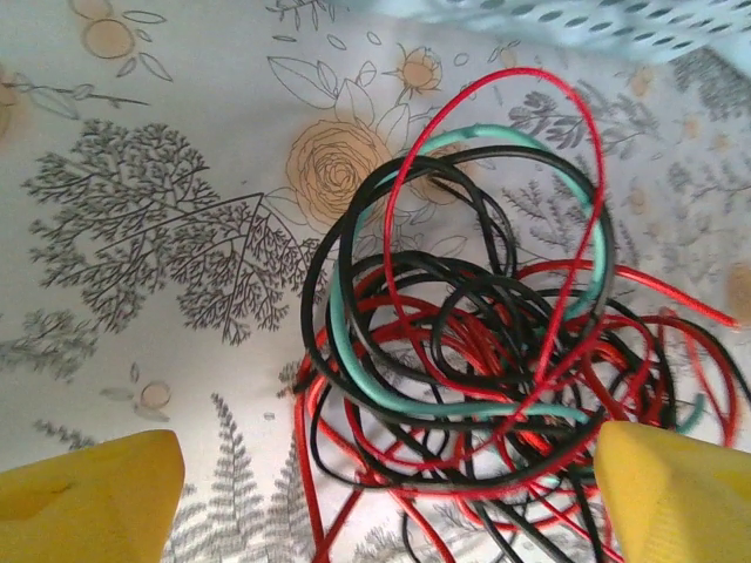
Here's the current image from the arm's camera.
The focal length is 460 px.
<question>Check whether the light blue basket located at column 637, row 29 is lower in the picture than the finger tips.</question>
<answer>No.</answer>
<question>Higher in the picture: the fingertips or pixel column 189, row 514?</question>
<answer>The fingertips.</answer>
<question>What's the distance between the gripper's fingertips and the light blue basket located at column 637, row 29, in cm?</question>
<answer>20.5 centimetres.</answer>
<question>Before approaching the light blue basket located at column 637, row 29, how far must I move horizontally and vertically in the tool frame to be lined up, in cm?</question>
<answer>Right by 10.8 centimetres / up by 8.5 centimetres.</answer>
